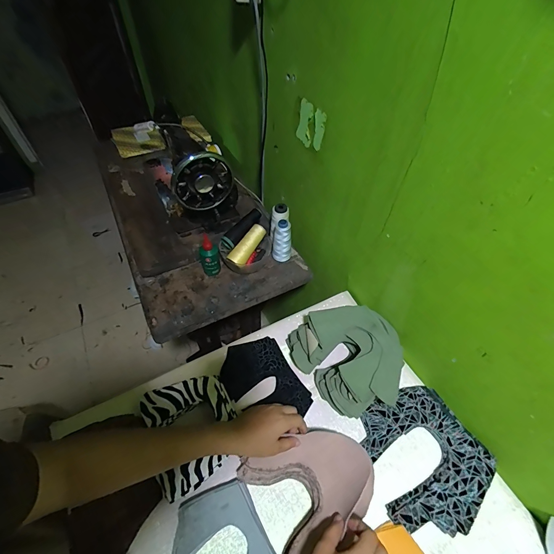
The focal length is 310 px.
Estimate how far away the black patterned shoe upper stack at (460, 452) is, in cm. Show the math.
Edge pixels: (413, 386), (413, 532)
True span: about 23.8 cm
Span in pixels = 532 - 386 = 146 px
Distance = focal length * true span / span in pixels = 310 * 23.8 / 146 = 50.5 cm
